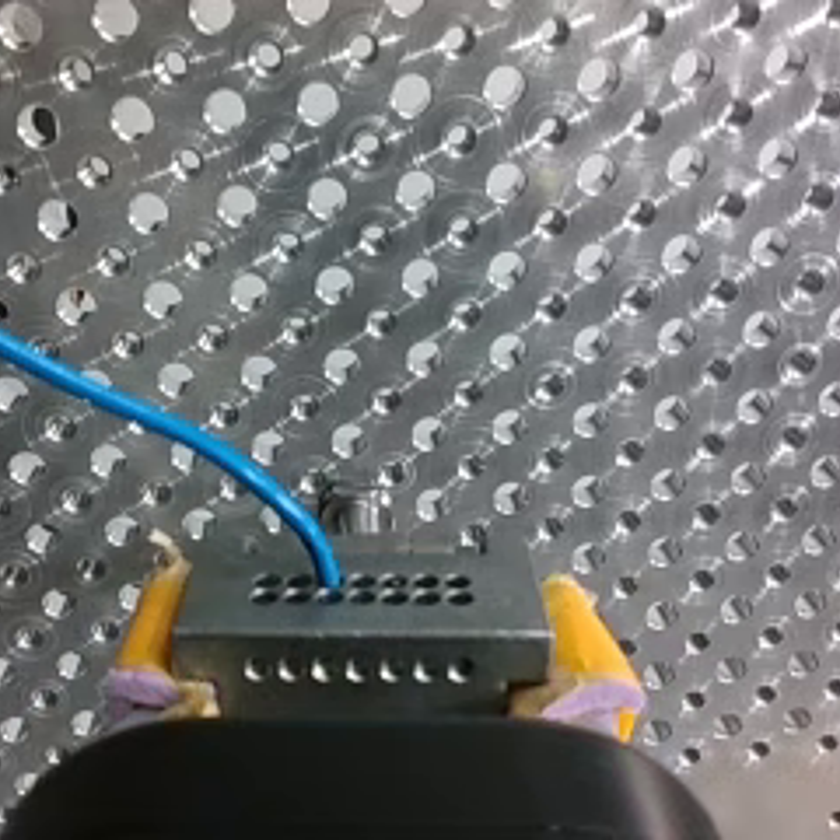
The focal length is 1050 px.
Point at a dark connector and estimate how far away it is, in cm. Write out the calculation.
Position in the image: (358, 621)
Opposite edges: (175, 617), (549, 647)
Apparent size = √((549 − 175)² + (647 − 617)²) = 375 px
Physical size ≈ 4.7 cm
Distance = focal length × physical size / apparent size = 1050 × 4.7 / 375 = 13.2 cm
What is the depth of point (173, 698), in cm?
13.1
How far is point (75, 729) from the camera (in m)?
0.296
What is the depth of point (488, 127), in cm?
22.9
